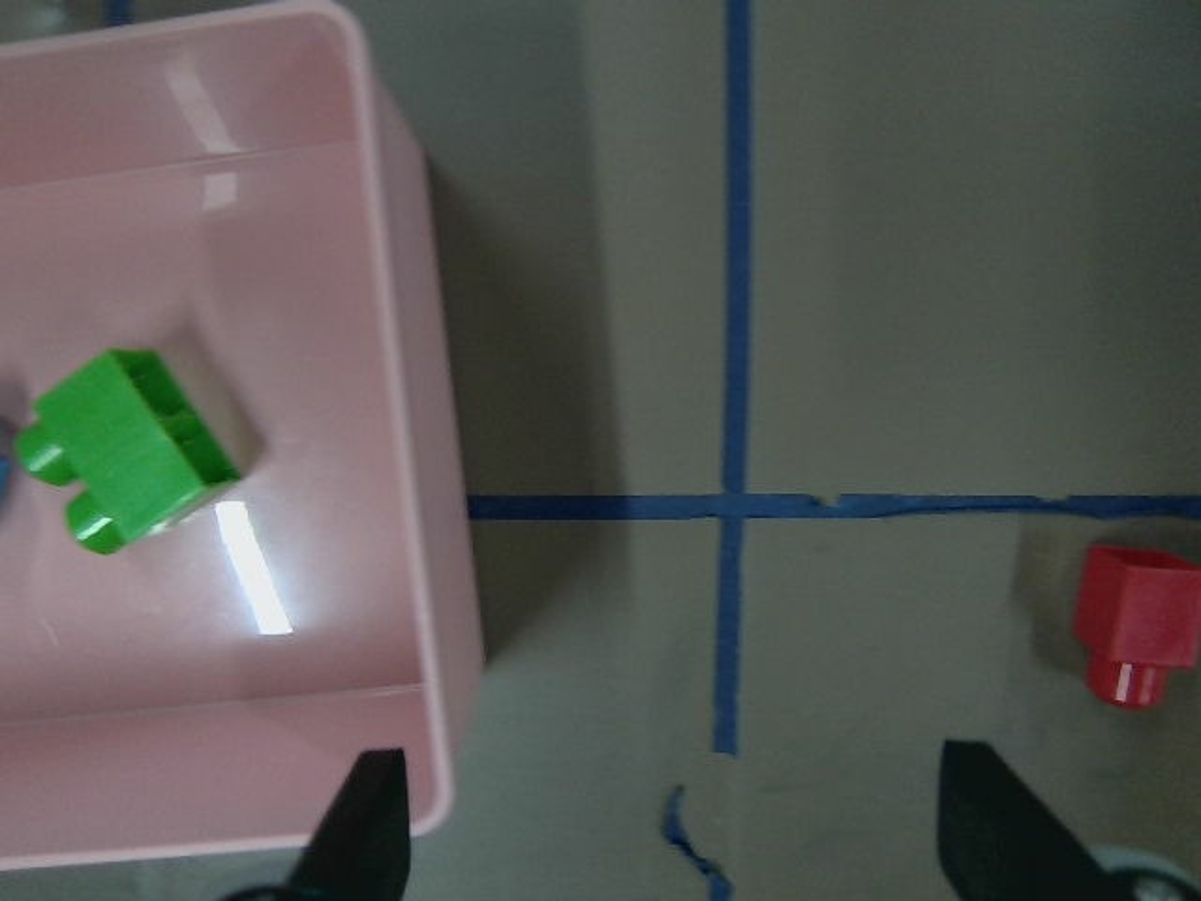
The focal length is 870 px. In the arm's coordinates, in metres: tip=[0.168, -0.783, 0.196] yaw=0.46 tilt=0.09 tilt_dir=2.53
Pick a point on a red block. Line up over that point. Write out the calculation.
Red block: at (1140, 595)
Where the gripper would land: (656, 577)
Error right in the picture ~ 0.174 m
Error up in the picture ~ -0.004 m
Picture right, in the arm's axes = (cos(yaw), sin(yaw)) = (cos(0.46), sin(0.46)) = (0.896, 0.444)
Picture up, in the arm's axes = (-sin(yaw), cos(yaw)) = (-0.444, 0.896)
Move = error right * picture right + error up * picture up = 0.174 * (0.896, 0.444) + (-0.004) * (-0.444, 0.896) = (0.158, 0.074) m
Goal = tip + move = (0.168, -0.783) + (0.158, 0.074) = (0.326, -0.709) m
Distance to move = sqrt(0.158**2 + 0.074**2) = 0.174 m
Lined up already (within 0.02 m)? 0.174 >= 0.02, so no
